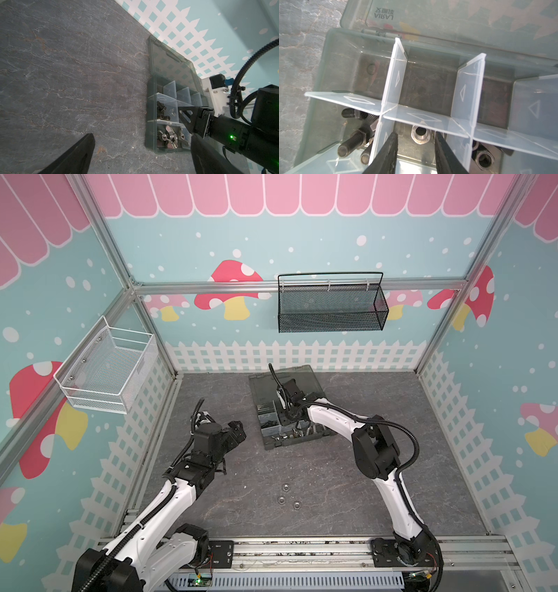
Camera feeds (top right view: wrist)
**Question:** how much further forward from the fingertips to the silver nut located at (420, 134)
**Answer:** 21 mm ahead.

